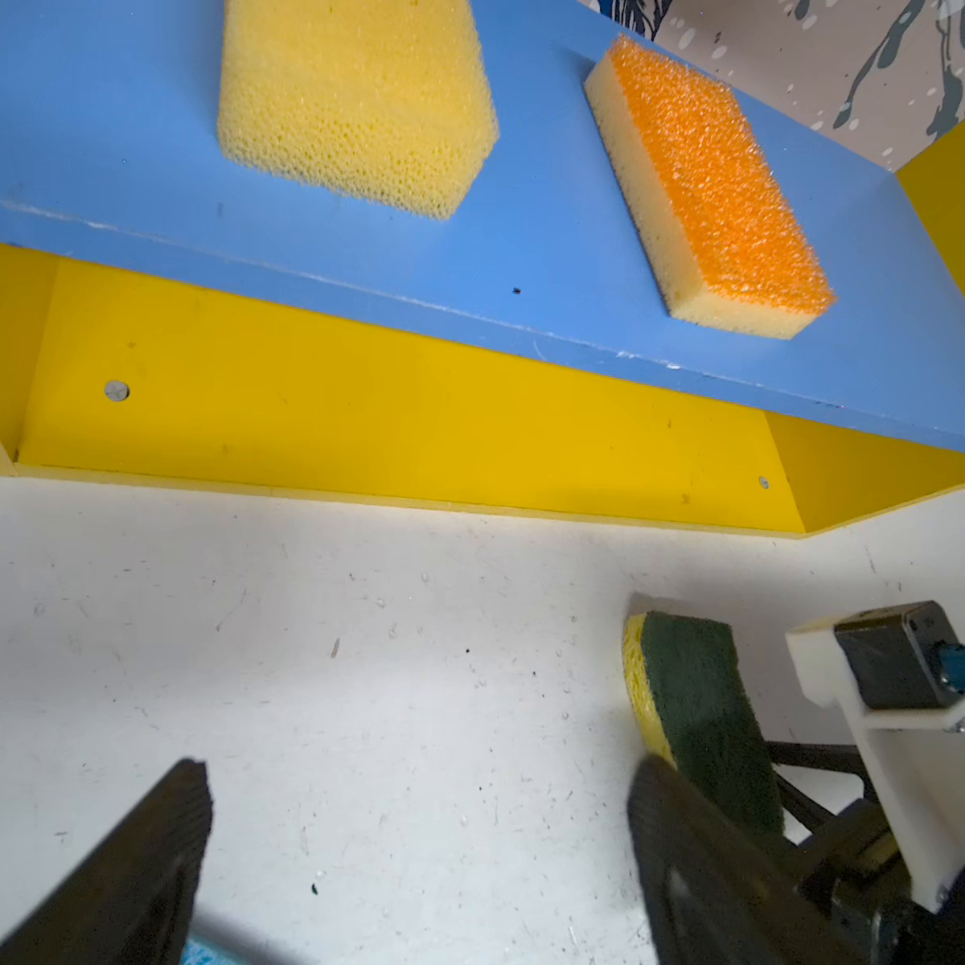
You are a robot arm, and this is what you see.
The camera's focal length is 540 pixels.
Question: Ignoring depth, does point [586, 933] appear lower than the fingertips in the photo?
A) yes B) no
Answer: A) yes

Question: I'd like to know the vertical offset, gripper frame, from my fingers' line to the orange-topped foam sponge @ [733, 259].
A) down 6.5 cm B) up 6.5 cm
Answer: B) up 6.5 cm

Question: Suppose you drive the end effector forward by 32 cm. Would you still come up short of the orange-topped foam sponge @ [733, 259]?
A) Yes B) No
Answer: B) No

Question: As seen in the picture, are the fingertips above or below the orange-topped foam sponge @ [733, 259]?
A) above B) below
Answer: B) below

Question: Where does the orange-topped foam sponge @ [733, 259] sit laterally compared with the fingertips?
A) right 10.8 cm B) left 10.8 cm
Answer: A) right 10.8 cm

